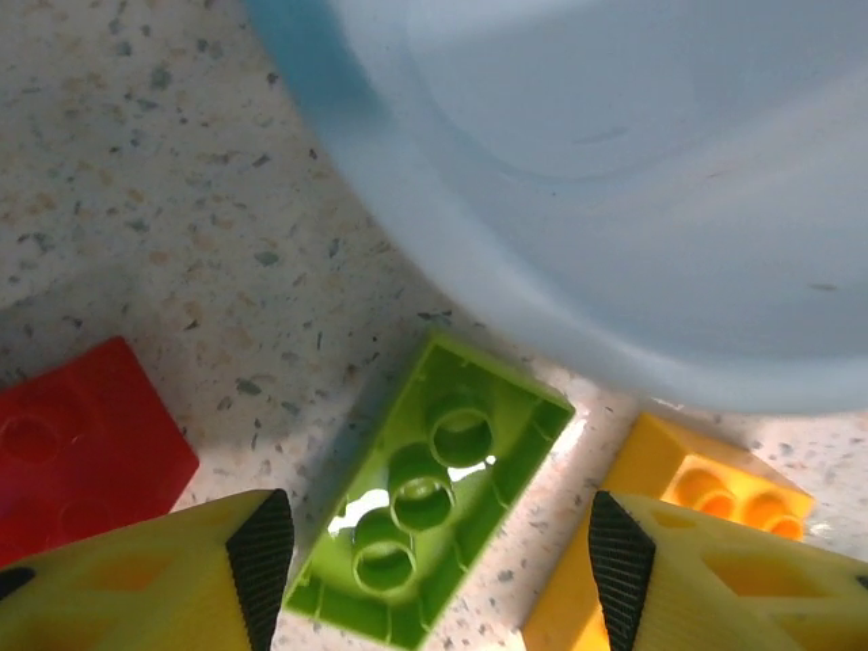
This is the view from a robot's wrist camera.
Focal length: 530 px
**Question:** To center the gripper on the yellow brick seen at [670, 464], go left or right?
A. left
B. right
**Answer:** B

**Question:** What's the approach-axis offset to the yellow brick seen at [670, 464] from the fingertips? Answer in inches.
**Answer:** 0.5 in

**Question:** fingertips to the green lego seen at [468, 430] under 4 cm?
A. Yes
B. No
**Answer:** A

